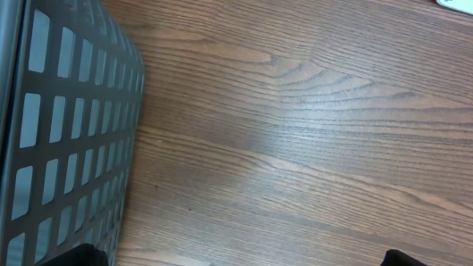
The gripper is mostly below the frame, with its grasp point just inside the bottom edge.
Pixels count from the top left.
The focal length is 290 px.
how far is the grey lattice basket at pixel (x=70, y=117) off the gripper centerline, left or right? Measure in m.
left 0.101
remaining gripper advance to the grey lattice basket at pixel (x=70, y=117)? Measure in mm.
94
